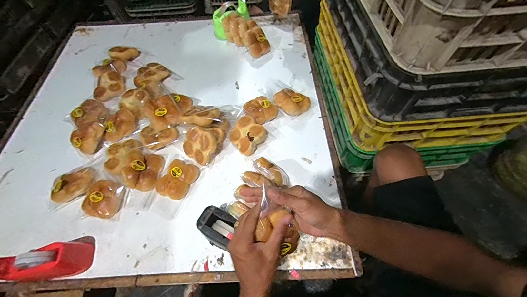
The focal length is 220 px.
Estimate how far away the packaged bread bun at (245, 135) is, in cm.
76.1
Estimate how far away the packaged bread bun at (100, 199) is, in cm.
68.2
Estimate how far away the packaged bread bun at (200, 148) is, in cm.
74.2
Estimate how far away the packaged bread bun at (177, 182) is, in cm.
70.6
